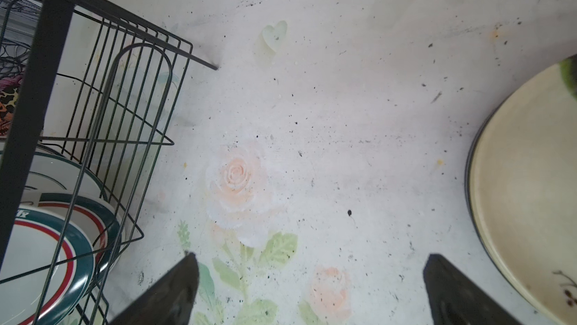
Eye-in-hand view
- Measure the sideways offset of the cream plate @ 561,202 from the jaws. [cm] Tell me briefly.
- It comes to 15.2 cm right.
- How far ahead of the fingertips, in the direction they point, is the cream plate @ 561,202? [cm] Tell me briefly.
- Roughly 4.5 cm ahead of the tips.
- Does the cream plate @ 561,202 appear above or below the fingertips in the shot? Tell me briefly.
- In the shot, the cream plate @ 561,202 is above the fingertips.
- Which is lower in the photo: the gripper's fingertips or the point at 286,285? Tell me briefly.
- The point at 286,285 is lower in the photo.
